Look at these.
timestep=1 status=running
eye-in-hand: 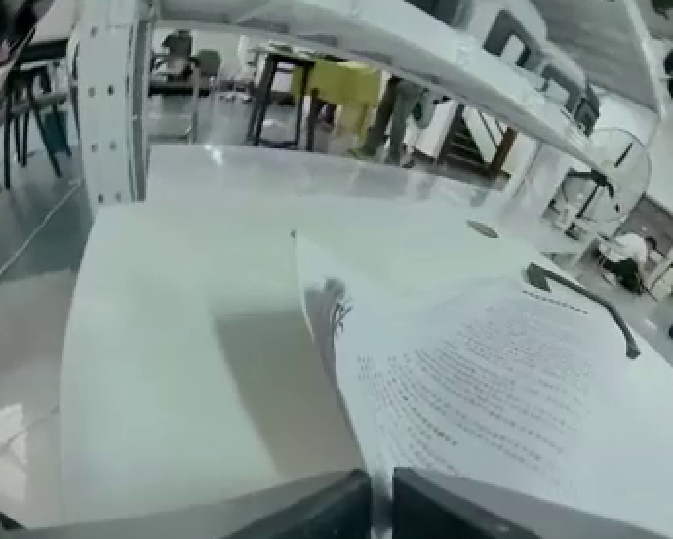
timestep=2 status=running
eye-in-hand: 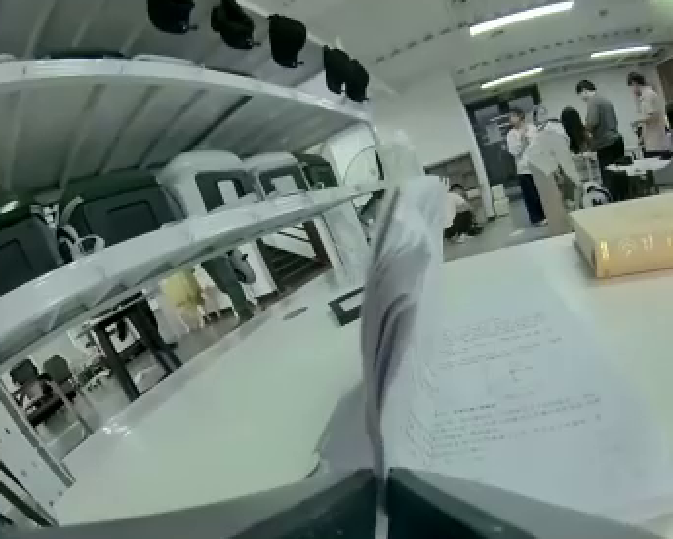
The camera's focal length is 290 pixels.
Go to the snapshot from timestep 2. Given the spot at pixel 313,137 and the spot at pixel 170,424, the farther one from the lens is the spot at pixel 313,137.
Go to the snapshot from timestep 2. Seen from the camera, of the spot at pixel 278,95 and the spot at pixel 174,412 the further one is the spot at pixel 278,95.
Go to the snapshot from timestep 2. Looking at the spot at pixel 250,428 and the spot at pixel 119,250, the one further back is the spot at pixel 119,250.
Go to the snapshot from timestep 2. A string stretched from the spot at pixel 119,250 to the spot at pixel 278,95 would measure 81.0 cm.
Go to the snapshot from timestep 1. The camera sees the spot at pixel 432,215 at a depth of 44.6 cm.
